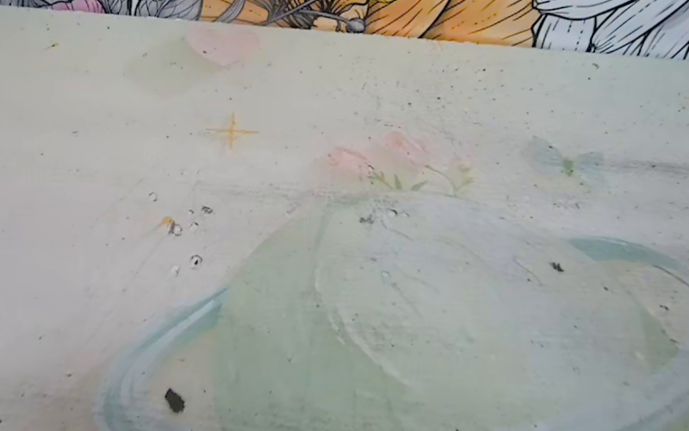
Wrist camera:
**Question:** depth of the spot at pixel column 580, row 238
**Answer:** 31.3 cm.

**Question:** Distance from the spot at pixel column 140, row 52 to the spot at pixel column 608, row 273?
**Answer:** 29.6 cm.

**Question:** Report the depth value at the spot at pixel column 140, row 52.
**Answer:** 36.7 cm.

**Question:** What's the range from the camera to the spot at pixel column 554, row 370?
**Answer:** 25.5 cm.

